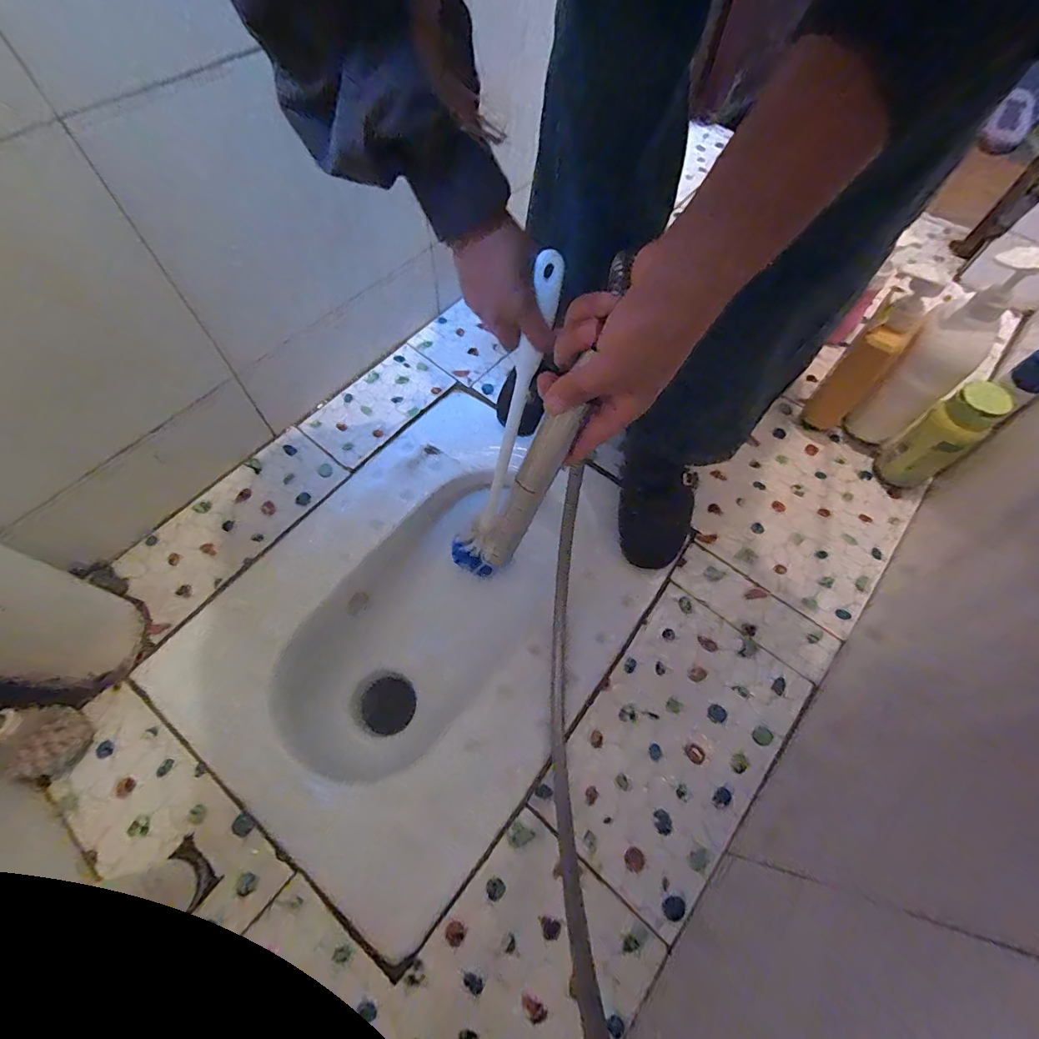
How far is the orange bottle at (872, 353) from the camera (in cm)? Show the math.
Opposite edges: (943, 277), (814, 431)
Actual size ≈ 25.5 cm
Apparent size = √((943 - 814)² + (431 - 277)²) = 201 px
Focal length ≈ 470 px
Distance = focal length · actual size / apparent size = 470 · 25.5 / 201 = 59.6 cm
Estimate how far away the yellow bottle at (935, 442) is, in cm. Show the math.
Opposite edges: (882, 483), (1004, 386)
Actual size ≈ 19.3 cm
Apparent size = √((1004 - 882)² + (483 - 386)²) = 156 px
Distance = focal length · actual size / apparent size = 470 · 19.3 / 156 = 58.1 cm
